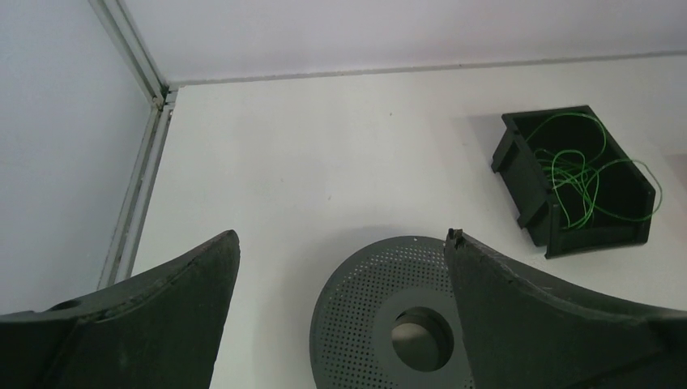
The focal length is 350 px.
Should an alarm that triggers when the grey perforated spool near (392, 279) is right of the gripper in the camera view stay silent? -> No
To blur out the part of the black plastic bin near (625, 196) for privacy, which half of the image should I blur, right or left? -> Right
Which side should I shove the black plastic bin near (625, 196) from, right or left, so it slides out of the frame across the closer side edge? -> Left
